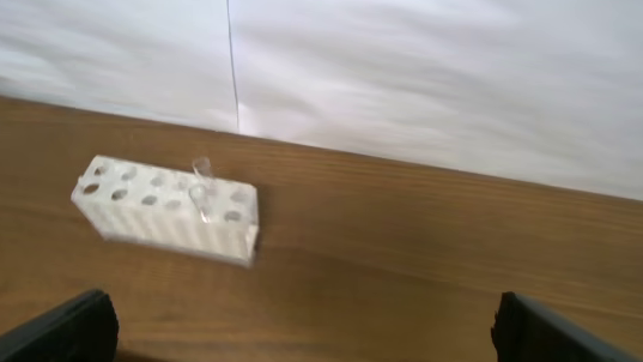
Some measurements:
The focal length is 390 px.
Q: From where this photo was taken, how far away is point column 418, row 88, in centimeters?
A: 45.1 cm, roughly.
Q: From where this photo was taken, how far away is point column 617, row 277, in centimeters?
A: 49.1 cm, roughly.
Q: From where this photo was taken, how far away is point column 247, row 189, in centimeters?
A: 39.8 cm, roughly.
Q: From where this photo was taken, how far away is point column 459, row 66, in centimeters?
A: 42.1 cm, roughly.
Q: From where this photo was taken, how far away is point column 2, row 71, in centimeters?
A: 51.6 cm, roughly.
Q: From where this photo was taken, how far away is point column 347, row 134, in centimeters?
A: 53.0 cm, roughly.
